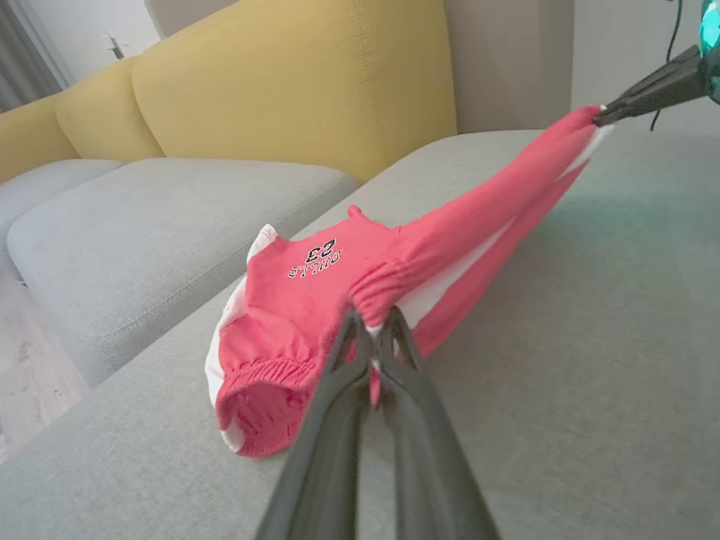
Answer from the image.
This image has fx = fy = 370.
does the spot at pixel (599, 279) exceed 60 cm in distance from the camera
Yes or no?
No.

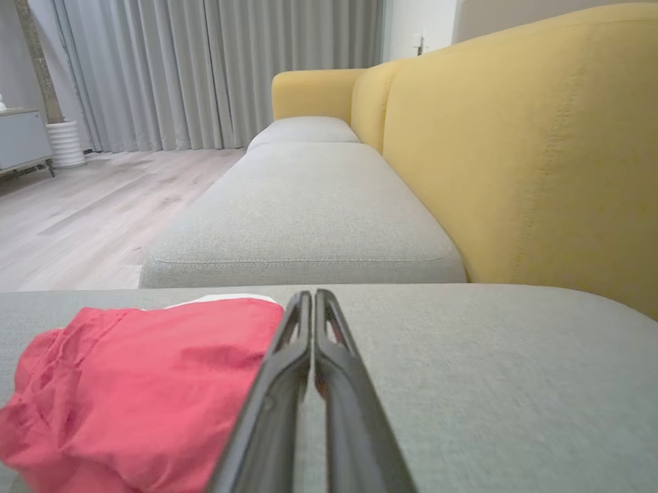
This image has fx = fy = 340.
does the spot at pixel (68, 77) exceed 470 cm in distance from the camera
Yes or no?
No.

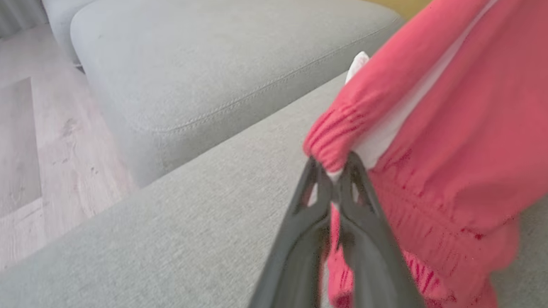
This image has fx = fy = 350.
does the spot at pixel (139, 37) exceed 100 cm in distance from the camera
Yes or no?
No.

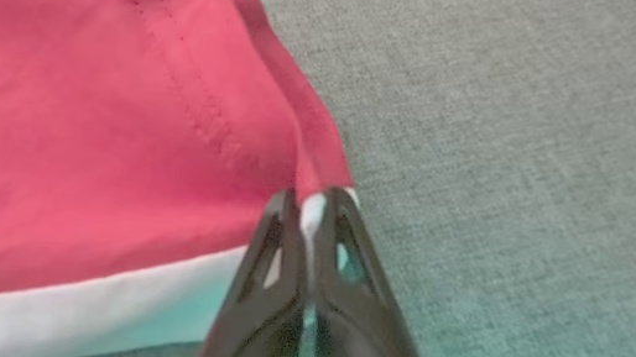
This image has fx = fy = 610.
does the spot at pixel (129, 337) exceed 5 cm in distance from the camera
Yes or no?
Yes.

